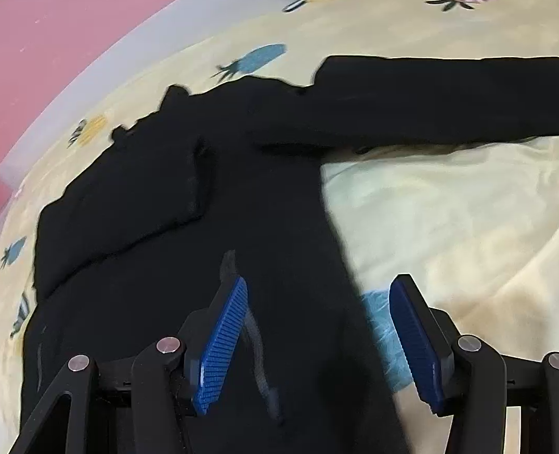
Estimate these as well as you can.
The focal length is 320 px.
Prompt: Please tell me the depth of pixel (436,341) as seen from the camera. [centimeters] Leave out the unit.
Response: 7.3

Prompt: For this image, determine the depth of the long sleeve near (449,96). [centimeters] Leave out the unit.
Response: 28.7

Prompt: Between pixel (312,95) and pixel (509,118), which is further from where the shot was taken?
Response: pixel (312,95)

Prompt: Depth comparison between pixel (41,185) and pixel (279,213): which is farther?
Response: pixel (41,185)

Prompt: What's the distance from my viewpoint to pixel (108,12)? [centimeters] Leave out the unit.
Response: 63.3

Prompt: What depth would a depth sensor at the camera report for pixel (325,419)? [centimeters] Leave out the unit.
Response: 16.9

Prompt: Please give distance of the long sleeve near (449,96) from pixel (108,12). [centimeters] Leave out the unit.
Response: 86.0

